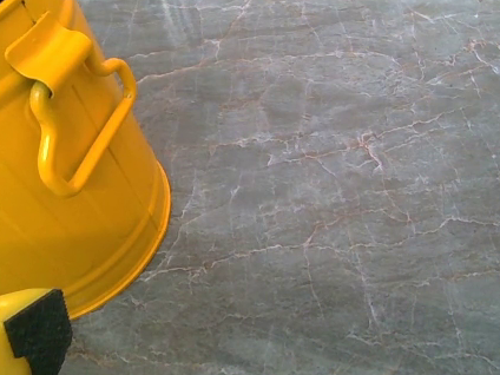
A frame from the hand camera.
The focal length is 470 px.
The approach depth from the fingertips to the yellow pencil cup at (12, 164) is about 32 millimeters.
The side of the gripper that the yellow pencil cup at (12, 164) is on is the left.
